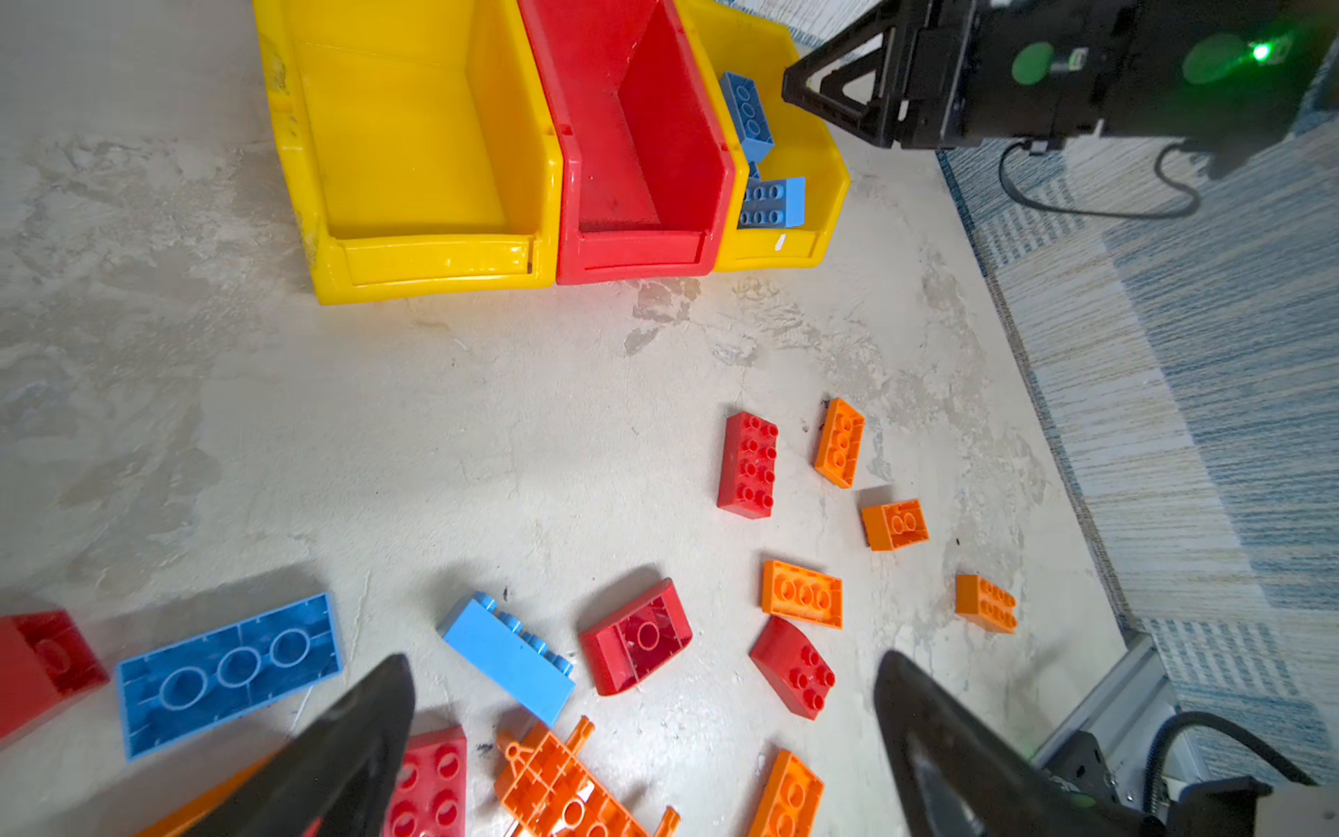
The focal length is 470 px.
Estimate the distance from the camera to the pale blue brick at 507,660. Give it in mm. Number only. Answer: 211
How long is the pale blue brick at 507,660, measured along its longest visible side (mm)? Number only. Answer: 66
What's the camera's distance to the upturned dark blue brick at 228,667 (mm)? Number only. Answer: 179
